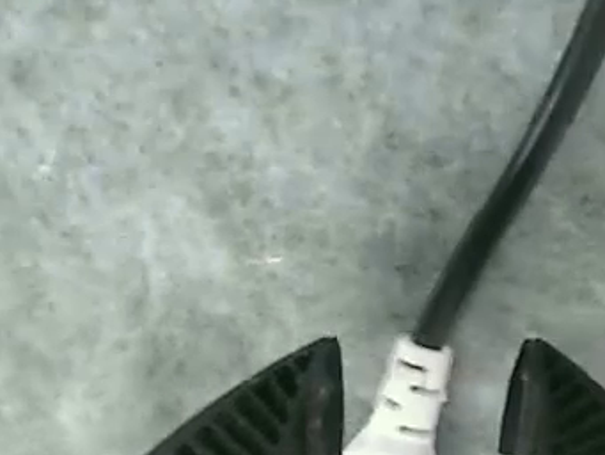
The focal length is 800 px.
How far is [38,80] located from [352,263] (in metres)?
0.054

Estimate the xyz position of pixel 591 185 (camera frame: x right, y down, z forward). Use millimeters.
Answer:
(45, -6, 121)

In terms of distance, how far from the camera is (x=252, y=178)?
125mm

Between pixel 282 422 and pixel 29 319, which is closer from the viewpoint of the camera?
pixel 282 422

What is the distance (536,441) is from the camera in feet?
0.339

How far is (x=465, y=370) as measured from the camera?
13.4cm

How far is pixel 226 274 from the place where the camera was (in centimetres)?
13.1

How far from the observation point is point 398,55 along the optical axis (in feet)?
0.384

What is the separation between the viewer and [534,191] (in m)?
0.122

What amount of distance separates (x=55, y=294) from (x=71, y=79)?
35 mm

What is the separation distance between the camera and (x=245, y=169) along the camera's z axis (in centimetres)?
12.5

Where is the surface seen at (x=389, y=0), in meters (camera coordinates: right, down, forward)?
(0.012, -0.032, 0.114)

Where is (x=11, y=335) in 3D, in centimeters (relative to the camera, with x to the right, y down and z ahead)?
(-4.7, 1.8, 13.8)

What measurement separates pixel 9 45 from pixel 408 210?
0.063 metres

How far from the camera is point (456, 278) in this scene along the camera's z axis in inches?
5.02

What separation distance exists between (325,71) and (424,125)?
17 millimetres

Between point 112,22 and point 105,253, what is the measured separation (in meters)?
0.036

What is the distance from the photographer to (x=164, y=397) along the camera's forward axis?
5.53 inches

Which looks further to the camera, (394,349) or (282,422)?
(394,349)

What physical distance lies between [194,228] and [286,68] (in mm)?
29
